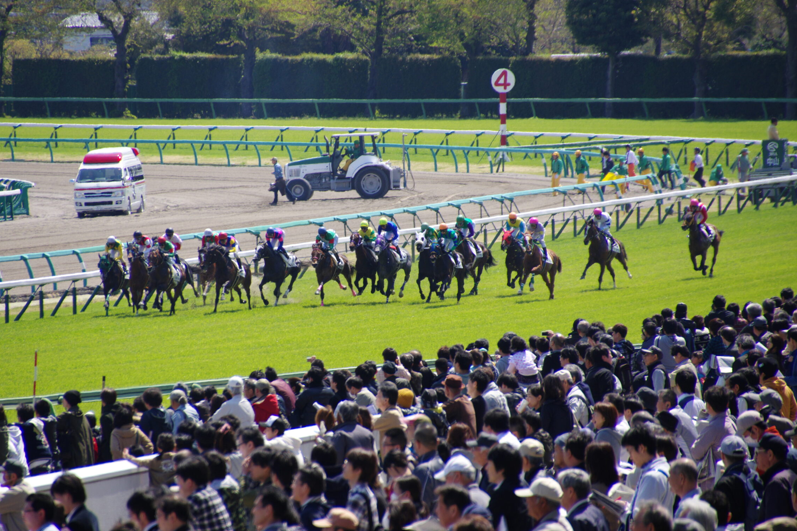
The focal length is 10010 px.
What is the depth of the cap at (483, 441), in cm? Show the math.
Opposite edges: (466, 442), (497, 443)
True size ≈ 26.8 cm
Size in pixels = √((497 − 466)² + (443 − 442)²) = 31 px
Depth = focal length × true size / size in pixels = 10010 × 26.8 / 31 = 8653.8 cm
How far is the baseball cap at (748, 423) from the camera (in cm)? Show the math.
Opposite edges: (736, 434), (760, 414)
True size ≈ 25.1 cm
Size in pixels = √((760 − 736)² + (434 − 414)²) = 31 px
Depth = focal length × true size / size in pixels = 10010 × 25.1 / 31 = 8104.9 cm
